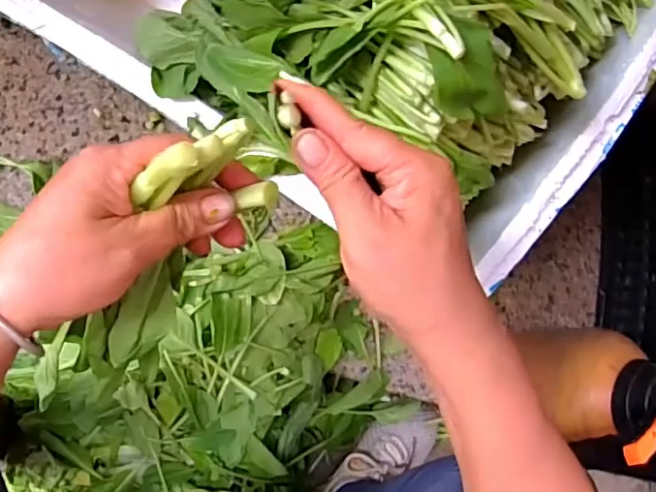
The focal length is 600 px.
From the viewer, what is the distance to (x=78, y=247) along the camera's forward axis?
8.92 inches

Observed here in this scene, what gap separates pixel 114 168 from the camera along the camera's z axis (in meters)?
0.238

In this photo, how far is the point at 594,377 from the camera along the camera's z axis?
1.677 feet

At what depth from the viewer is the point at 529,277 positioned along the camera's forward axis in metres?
0.752

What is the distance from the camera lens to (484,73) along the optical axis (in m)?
0.356

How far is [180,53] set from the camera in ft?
1.464

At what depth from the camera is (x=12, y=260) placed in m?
0.220

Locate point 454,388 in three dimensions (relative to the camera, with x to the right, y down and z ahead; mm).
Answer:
(60, 64, 266)

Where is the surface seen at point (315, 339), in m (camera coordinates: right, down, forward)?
(-0.012, 0.097, 0.622)

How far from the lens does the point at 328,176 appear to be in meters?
0.267

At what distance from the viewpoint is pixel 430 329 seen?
0.847 ft
